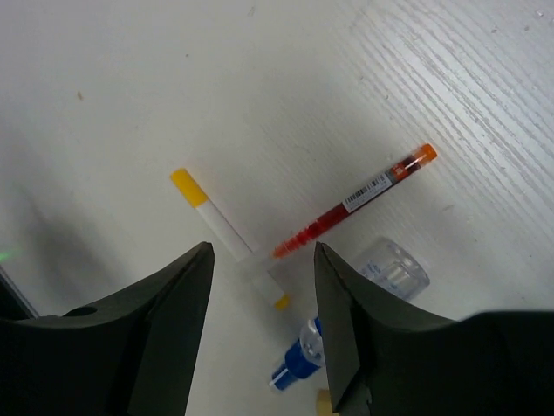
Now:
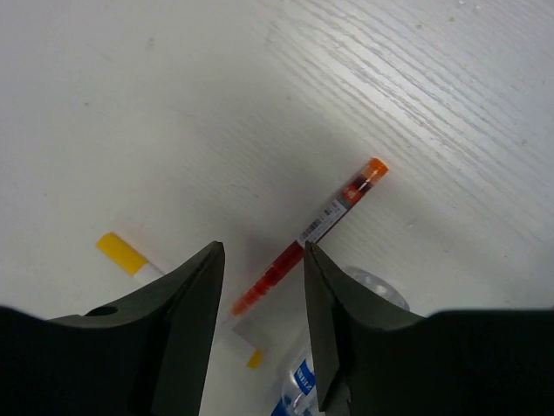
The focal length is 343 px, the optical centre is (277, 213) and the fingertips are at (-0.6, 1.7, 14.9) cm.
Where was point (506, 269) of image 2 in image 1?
[528, 268]
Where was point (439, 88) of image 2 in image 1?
[500, 90]
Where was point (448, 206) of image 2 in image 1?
[486, 199]
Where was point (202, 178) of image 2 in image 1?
[270, 137]
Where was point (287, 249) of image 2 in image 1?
[332, 209]
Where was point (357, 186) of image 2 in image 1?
[405, 165]
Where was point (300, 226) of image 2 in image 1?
[348, 191]
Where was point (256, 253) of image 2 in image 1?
[303, 208]
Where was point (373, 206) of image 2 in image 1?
[416, 186]
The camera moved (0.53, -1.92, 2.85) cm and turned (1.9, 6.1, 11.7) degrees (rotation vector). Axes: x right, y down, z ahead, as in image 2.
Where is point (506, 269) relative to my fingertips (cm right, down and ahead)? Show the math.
Same point in image 1: (528, 268)
Lens distortion: small
With the camera's turn undone = (528, 268) rotated by (-1.9, -6.1, -11.7) degrees = (483, 230)
Parallax in y = 230 - 269 = -39 px
Pixels from centre = 230 - 213 = 17 px
Depth = (focal length · move down - pixels from centre · move ahead) / parallax = (343 · (-1.92) - 17 · 2.85) / (-39) = (-658.56 - 48.45) / (-39) = -707.01 / (-39) = 18.1 cm
Right of the camera ≈ 12.2 cm
Down from the camera ≈ 3.0 cm
Offset = (right, down, depth) - fingertips = (12.2, 3.0, 18.1) - (-0.6, 1.7, 14.9) = (12.8, 1.3, 3.2) cm
Would the fingertips close on that exact spot? no
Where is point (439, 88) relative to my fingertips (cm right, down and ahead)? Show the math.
Same point in image 1: (500, 90)
Lens distortion: small, but there's too little parallax to triangulate reliably
Estimated depth ≈ 16.2 cm
Right of the camera = (x - centre x) · depth / focal length = (439 - 277) · 16.2 / 343 = 7.7 cm
Down from the camera = (y - centre y) · depth / focal length = (88 - 213) · 16.2 / 343 = -5.9 cm
Offset = (right, down, depth) - fingertips = (7.7, -5.9, 16.2) - (-0.6, 1.7, 14.9) = (8.3, -7.6, 1.3) cm
Would the fingertips close on that exact spot? no
